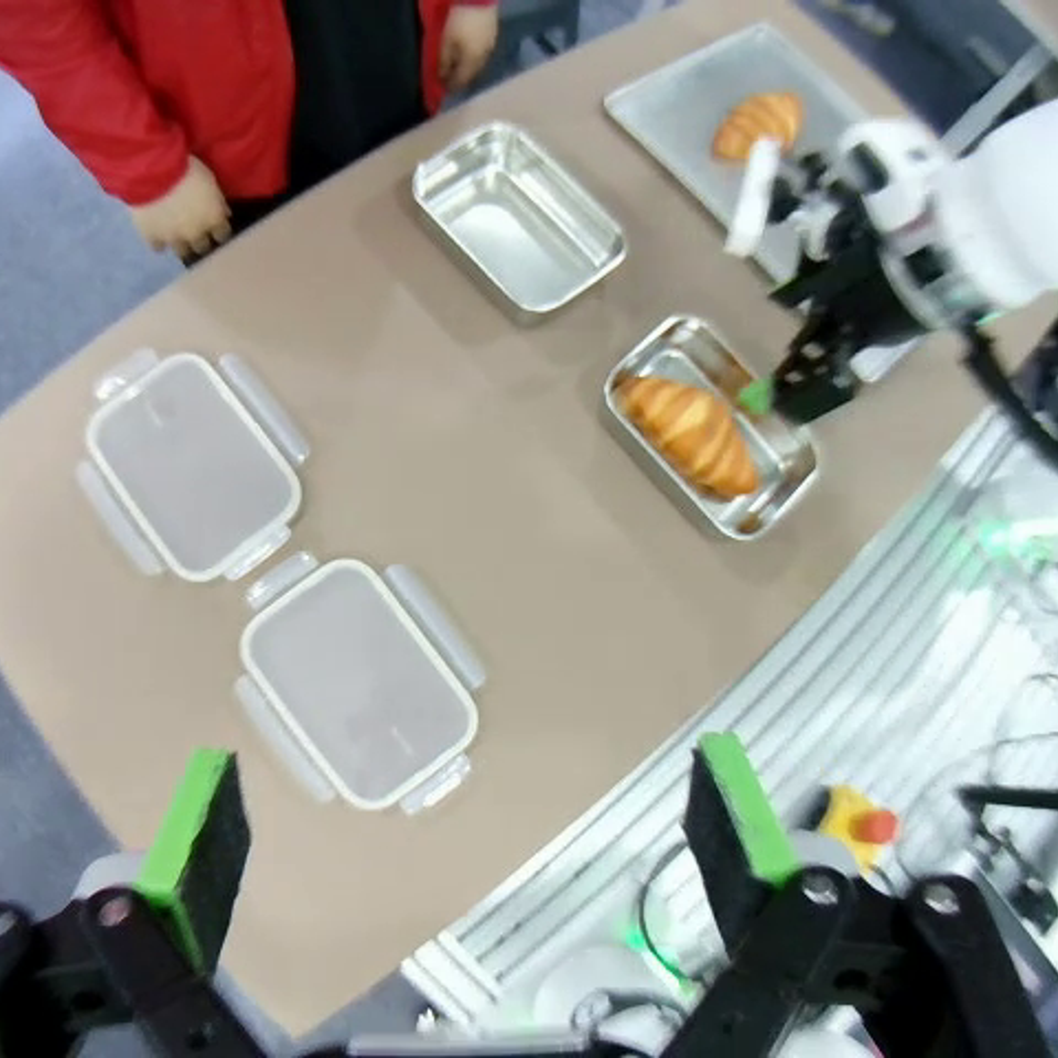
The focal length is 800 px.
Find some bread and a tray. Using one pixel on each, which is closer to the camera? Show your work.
Bread: at (684, 419), depth ≈ 65.4 cm
Tray: at (534, 236), depth ≈ 72.1 cm
Compare the depths: 65.4 < 72.1
Closer to the camera: bread
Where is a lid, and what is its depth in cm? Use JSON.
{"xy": [190, 463], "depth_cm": 64.8}
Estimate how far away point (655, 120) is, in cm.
76.6
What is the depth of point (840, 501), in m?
0.703
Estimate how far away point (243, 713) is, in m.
0.622
